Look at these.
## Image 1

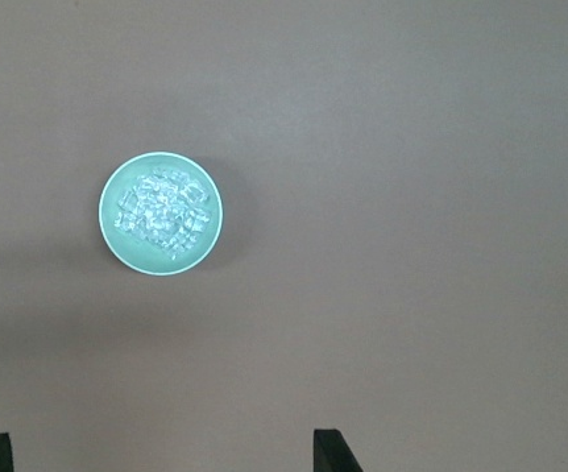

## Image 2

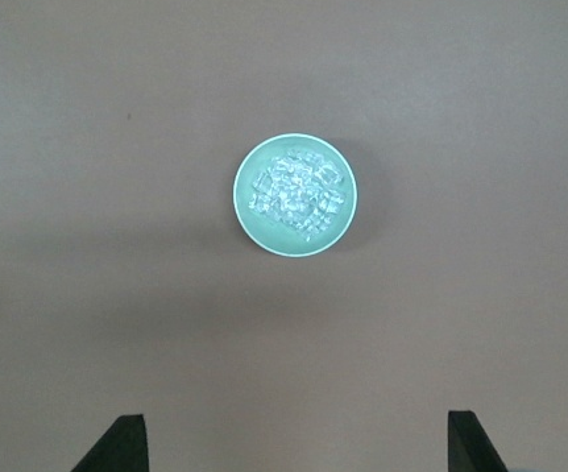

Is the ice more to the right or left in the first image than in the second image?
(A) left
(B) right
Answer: A
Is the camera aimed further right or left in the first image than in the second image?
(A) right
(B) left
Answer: A
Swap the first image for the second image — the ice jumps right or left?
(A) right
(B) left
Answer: A
